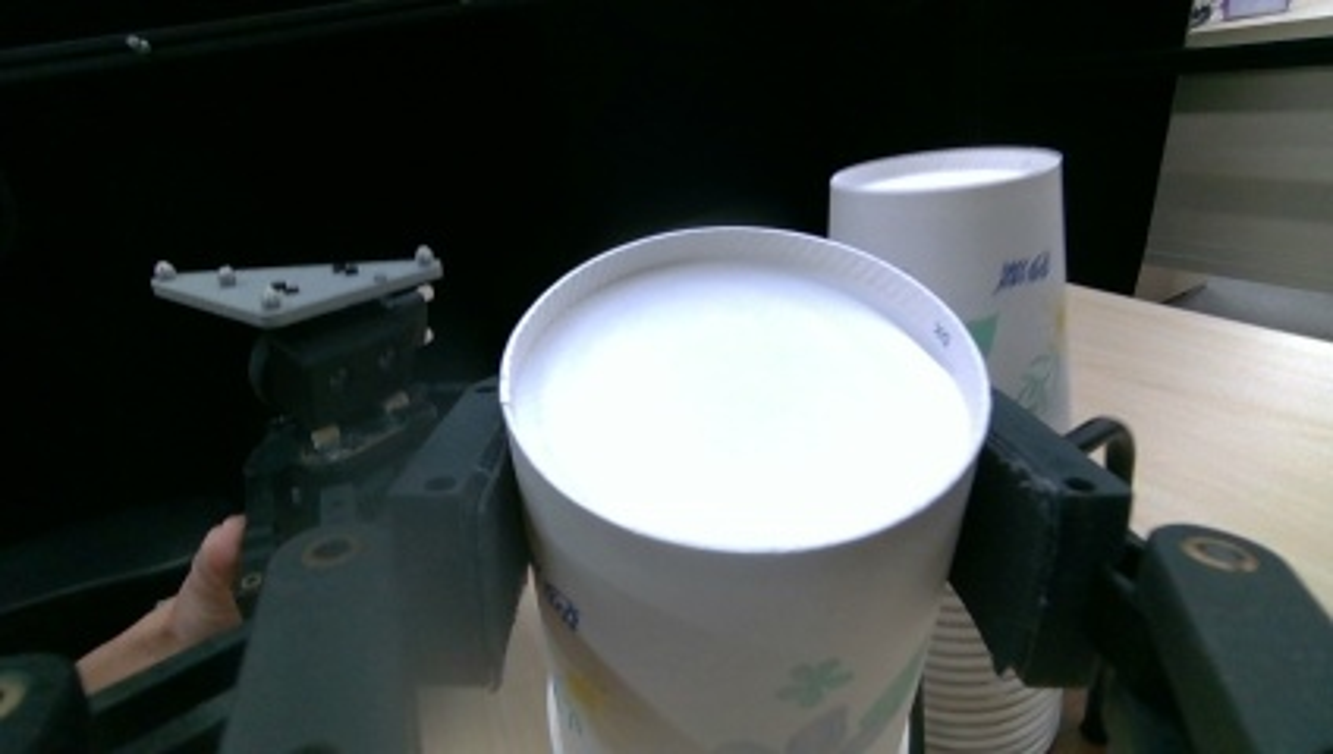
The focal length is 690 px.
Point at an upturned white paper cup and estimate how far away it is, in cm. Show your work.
Pixel: (749, 409)
Opposite edges: (523, 490), (966, 490)
Apparent size = 966 - 523 = 443 px
Real size ≈ 4.6 cm
Depth = focal length * real size / apparent size = 690 * 4.6 / 443 = 7.2 cm
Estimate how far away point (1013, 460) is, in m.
0.076
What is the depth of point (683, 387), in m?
0.082
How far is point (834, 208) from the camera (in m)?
0.174
